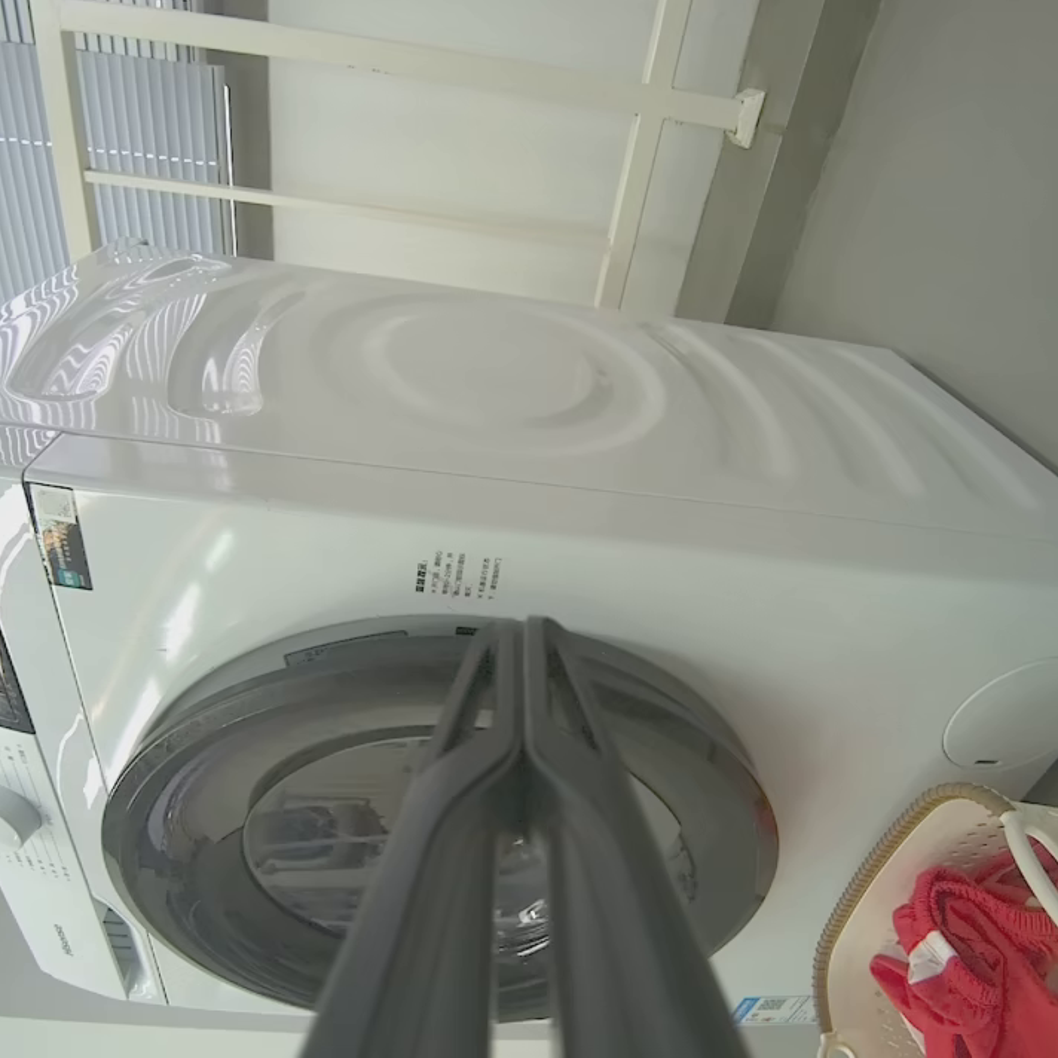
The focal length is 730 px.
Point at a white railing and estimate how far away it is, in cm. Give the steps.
Location: (648, 97)
Endpoints: (51, 147), (657, 147)
Span in pixels = 657 - 51 = 606 px
Physical span ≈ 84.6 cm
Distance = focal length · physical span / span in pixels = 730 · 84.6 / 606 = 101.9 cm
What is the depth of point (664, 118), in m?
1.042
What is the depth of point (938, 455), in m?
0.530
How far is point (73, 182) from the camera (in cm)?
100.9
